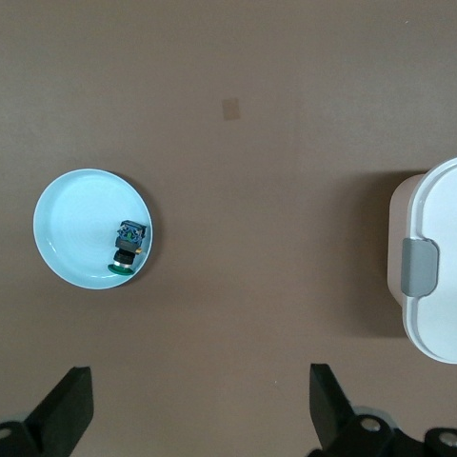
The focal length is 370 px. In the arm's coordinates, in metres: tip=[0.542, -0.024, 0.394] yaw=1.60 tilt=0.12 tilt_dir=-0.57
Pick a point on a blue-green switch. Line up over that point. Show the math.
Blue-green switch: pixel (127, 248)
Spot straight below the gripper: (238, 223)
Offset right in the image ≈ -0.164 m
Offset up in the image ≈ -0.029 m
Image right, in the arm's axes = (cos(yaw), sin(yaw)) = (cos(1.60), sin(1.60)) = (-0.029, 1.000)
Image up, in the arm's axes = (-sin(yaw), cos(yaw)) = (-1.000, -0.029)
Move = offset right × image right + offset up × image up = -0.164 × (-0.029, 1.000) + (-0.029) × (-1.000, -0.029) = (0.034, -0.163) m
New position = tip + move = (0.542, -0.024) + (0.034, -0.163) = (0.576, -0.187) m
Distance to move = √(0.034² + (-0.163)²) = 0.167 m
Already lined up (within 0.02 m)? 0.167 ≥ 0.02, so no
